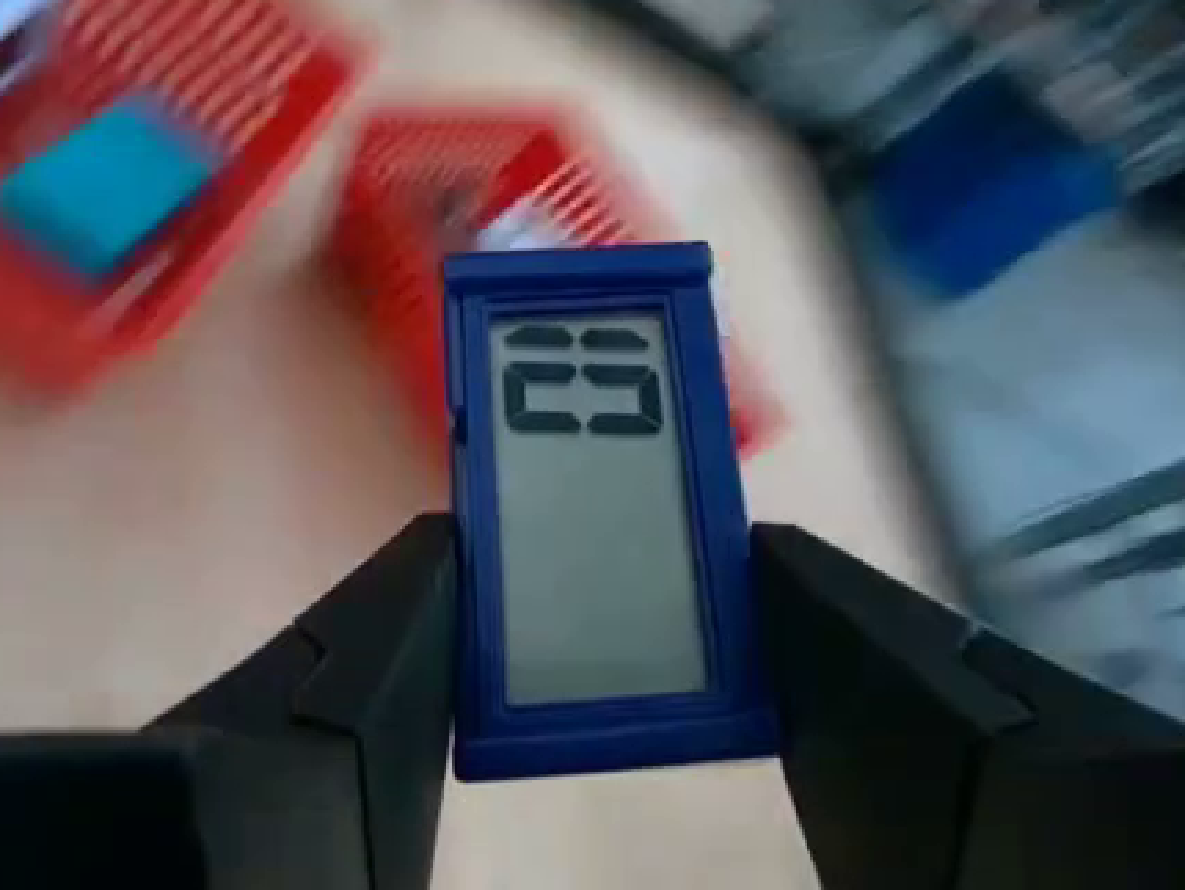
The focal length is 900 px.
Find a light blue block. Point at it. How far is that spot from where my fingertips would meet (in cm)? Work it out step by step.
Where the fingertips would meet: at (599, 552), depth ≈ 10.9 cm
Light blue block: at (97, 191), depth ≈ 23.7 cm
Forward = object depth - fingertip depth = 23.7 - 10.9 = 12.8 cm
Right of the fingertips ≈ -12.1 cm
Down from the fingertips ≈ -7.4 cm
Distance = √(forward² + right² + down²) = √(12.8² + (-12.1)² + (-7.4)²) = 19.1 cm
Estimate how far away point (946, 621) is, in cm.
7.6
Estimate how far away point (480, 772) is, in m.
0.086
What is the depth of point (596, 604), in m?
0.093
